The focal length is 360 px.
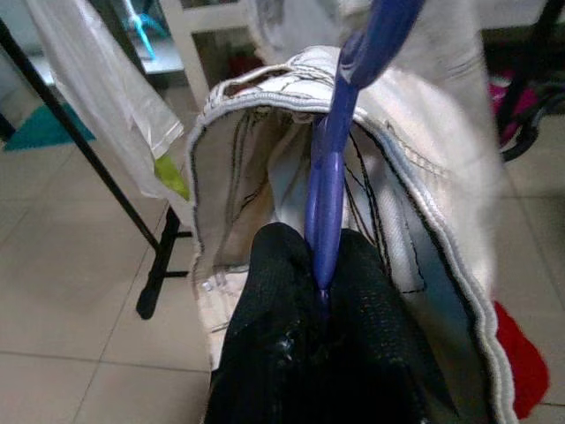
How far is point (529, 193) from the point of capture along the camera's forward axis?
94.8 centimetres

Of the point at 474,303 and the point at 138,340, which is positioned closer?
the point at 474,303

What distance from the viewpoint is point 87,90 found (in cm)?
58.9

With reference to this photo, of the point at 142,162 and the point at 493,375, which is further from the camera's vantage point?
the point at 142,162

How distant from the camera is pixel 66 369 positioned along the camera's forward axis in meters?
0.846

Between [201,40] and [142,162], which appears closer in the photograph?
[142,162]

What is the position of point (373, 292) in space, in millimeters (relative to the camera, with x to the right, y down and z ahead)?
(17, 15, 65)

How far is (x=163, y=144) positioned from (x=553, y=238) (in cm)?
91.9

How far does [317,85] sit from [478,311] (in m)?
0.064

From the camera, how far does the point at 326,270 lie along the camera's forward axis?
0.074m

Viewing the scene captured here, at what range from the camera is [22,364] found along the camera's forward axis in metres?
0.866

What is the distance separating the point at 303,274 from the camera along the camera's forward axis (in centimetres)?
7.1

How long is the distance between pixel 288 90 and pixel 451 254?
0.054 metres

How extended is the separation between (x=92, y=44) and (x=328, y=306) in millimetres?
538

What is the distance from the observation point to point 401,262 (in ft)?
0.292

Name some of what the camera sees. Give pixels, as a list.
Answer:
- purple plastic hanger (334,141)

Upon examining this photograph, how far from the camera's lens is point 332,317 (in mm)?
67

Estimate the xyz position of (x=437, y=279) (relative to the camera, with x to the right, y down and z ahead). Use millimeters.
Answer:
(34, 15, 77)
